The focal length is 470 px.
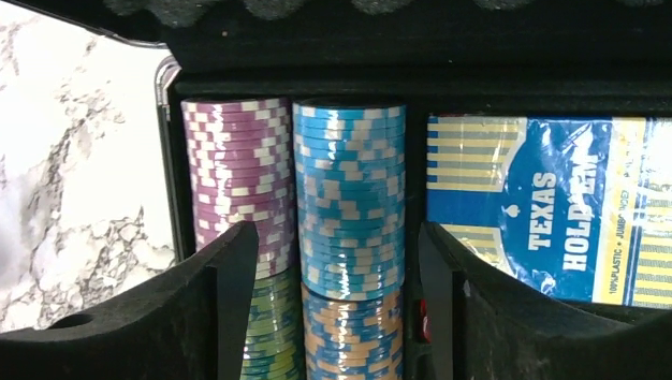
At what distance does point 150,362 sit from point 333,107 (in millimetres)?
97

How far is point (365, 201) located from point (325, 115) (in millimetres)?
31

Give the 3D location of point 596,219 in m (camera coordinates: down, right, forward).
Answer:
(0.010, 0.086, 0.150)

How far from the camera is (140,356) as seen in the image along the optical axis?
0.069m

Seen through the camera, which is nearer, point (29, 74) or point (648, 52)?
point (648, 52)

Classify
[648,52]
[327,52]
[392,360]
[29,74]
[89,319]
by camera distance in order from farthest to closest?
[29,74], [392,360], [327,52], [648,52], [89,319]

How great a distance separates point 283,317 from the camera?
0.617ft

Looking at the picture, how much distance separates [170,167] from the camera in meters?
0.189

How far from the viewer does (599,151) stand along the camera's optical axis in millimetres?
144

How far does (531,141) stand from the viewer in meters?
0.149

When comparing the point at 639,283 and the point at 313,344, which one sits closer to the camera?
the point at 639,283

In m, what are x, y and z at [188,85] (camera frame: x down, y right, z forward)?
(-0.038, -0.053, 0.168)

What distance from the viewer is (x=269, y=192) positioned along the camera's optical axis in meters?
0.172

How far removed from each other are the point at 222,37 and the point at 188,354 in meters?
0.108

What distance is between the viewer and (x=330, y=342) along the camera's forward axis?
0.172 m

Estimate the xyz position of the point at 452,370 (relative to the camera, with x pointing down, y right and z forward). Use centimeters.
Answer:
(3.9, 2.5, 10.2)

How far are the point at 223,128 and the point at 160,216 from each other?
101mm

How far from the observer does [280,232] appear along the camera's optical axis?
178 mm

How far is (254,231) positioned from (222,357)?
0.140ft

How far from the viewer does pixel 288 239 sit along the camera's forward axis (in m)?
0.182

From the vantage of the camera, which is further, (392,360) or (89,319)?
(392,360)

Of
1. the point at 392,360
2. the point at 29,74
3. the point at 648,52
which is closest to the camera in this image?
the point at 648,52

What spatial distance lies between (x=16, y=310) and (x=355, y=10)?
28.6 cm
